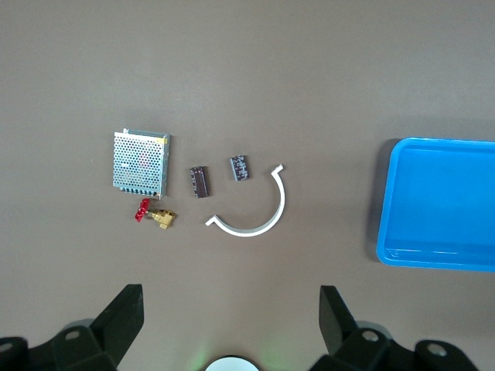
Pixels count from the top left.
Tell me if the perforated metal box at column 140, row 151 would slide into a 7 centimetres opening without touching the sides. Answer: no
